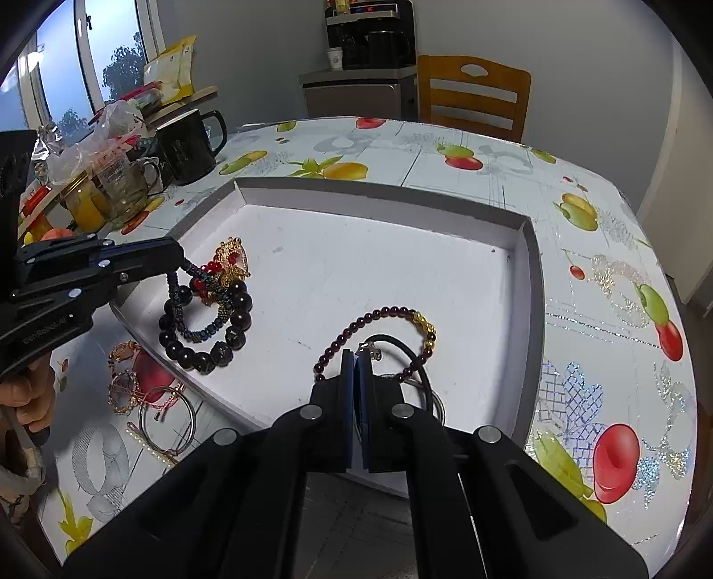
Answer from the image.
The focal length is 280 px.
Out of the black mug located at column 187, row 145 and the point at column 372, row 495, which one is the farther away?
The black mug located at column 187, row 145, by depth.
does the fruit-print tablecloth located at column 579, row 276 exceed 0.08 metres in distance from the camera
Yes.
What depth does the camera see the point at column 498, row 140 at?
Maybe 0.367 metres.
Need depth of the point at column 277, row 146 from the camera.
Depth: 0.410 metres.
What's the depth of the point at column 464, row 364 in this frame?
Its depth is about 0.145 metres.
Between the point at column 535, row 116 and the point at column 510, row 196, which is at greater depth?
It would be the point at column 535, row 116.
distance from camera to the point at column 246, row 364?
I'd say 0.160 metres.
